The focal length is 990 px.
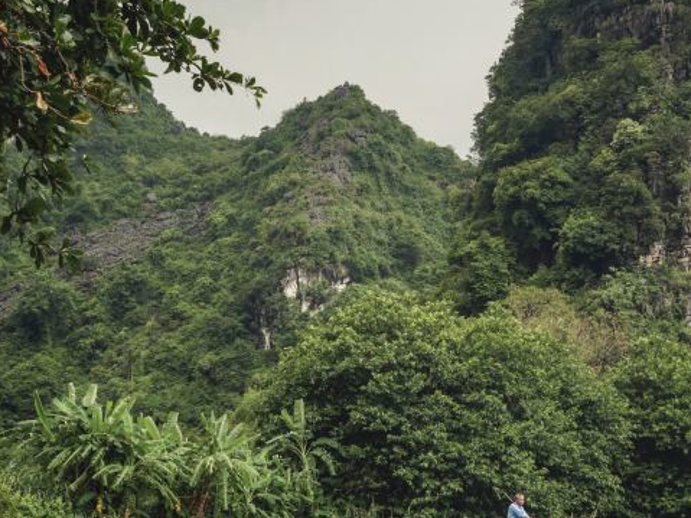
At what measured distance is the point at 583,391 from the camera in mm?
43058

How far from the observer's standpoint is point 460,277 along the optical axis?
2769 inches

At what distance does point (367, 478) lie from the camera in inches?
1441

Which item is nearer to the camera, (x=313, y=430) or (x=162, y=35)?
(x=162, y=35)

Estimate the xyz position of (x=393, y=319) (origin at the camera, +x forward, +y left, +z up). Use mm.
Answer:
(38201, -1837, -2347)

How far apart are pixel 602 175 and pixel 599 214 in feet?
12.2

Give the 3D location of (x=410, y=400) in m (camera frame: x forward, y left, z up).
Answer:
(36.96, -2.43, -5.29)

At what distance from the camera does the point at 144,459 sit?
29.8 metres

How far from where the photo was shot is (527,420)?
3919 cm

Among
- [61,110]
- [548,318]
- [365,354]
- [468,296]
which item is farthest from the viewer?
[468,296]

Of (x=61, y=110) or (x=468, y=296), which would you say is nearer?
(x=61, y=110)

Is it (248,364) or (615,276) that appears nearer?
(615,276)

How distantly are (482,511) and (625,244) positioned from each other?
32.5m

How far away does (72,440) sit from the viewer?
29.8 meters

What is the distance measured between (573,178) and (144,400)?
114 feet

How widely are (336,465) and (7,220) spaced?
31.2 metres

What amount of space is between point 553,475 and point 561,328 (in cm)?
1343

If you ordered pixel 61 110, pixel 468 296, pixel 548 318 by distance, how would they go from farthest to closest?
1. pixel 468 296
2. pixel 548 318
3. pixel 61 110

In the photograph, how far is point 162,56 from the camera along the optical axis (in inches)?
302

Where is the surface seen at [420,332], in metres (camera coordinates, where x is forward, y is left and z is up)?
(37.88, -2.87, -2.82)

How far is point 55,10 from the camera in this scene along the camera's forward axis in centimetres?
611

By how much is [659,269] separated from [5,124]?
61684mm

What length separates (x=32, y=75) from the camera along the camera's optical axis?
610 centimetres
